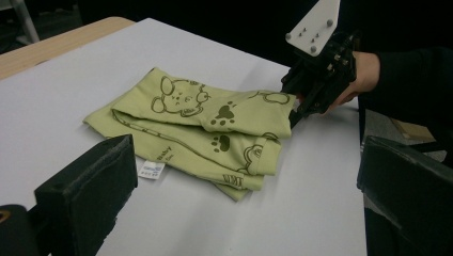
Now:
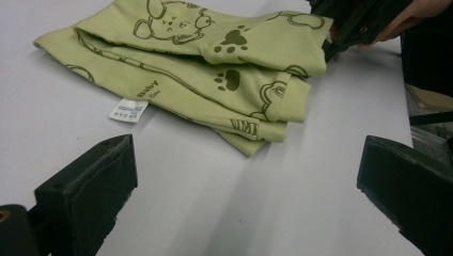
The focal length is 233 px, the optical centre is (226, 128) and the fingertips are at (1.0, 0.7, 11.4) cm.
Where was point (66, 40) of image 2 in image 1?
[104, 116]
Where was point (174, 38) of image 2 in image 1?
[181, 112]
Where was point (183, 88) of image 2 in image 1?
[189, 151]
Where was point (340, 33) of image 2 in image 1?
[302, 105]
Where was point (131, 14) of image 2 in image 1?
[149, 93]
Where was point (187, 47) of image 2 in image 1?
[191, 119]
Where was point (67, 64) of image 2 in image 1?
[107, 136]
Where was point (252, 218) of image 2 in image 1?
[240, 246]
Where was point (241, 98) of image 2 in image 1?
[231, 158]
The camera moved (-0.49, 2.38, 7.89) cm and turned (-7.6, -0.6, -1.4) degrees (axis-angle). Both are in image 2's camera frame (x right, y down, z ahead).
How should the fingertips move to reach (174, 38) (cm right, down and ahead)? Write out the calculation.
Same point in image 1: (181, 112)
Lens distortion: small
Without the rotation = (181, 112) rotated by (7.6, 0.6, 1.4) degrees = (184, 79)
Parallax in y = 79 - 38 = 41 px
Pixels from centre = 79 - 128 = -49 px
Depth = (focal length × move down - pixels from centre × move ahead) / parallax = (233 × 2.38 - (-49) × 7.89) / 41 = (554.54 - (-386.61)) / 41 = 941.15 / 41 = 23.0 cm
Right of the camera = (x - centre x) × depth / focal length = (174 - 226) × 23.0 / 233 = -5.1 cm
Down from the camera = (y - centre y) × depth / focal length = (38 - 128) × 23.0 / 233 = -8.9 cm
From the fingertips = (right, down, depth) - fingertips = (-5.1, -8.9, 23.0) - (1.0, 0.7, 11.4) = (-6.1, -9.6, 11.6) cm
Between the fingers? no
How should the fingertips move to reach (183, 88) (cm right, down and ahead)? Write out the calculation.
Same point in image 1: (189, 151)
Lens distortion: small
Without the rotation = (189, 151) rotated by (7.6, 0.6, 1.4) degrees = (191, 119)
Parallax in y = 119 - 88 = 31 px
Pixels from centre = 119 - 128 = -9 px
Depth = (focal length × move down - pixels from centre × move ahead) / parallax = (233 × 2.38 - (-9) × 7.89) / 31 = (554.54 - (-71.01)) / 31 = 625.55 / 31 = 20.2 cm
Right of the camera = (x - centre x) × depth / focal length = (183 - 226) × 20.2 / 233 = -3.7 cm
Down from the camera = (y - centre y) × depth / focal length = (88 - 128) × 20.2 / 233 = -3.5 cm
From the fingertips = (right, down, depth) - fingertips = (-3.7, -3.5, 20.2) - (1.0, 0.7, 11.4) = (-4.7, -4.2, 8.8) cm
Between the fingers? no
